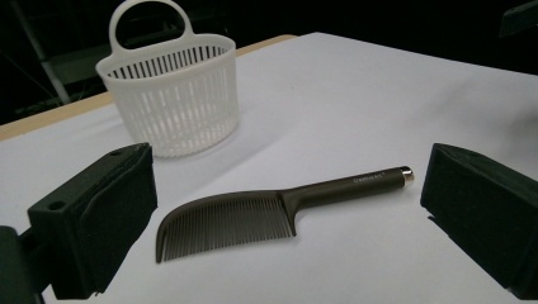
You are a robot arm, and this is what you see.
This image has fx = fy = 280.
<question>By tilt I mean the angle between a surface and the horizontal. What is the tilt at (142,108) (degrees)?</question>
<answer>About 84°.</answer>
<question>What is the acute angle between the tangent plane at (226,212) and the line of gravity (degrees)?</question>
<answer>About 79°.</answer>
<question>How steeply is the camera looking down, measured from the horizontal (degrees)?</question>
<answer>About 38°.</answer>
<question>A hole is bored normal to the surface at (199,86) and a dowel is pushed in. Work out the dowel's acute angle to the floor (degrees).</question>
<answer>About 7°.</answer>
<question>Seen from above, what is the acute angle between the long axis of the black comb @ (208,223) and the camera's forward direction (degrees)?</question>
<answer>About 80°.</answer>
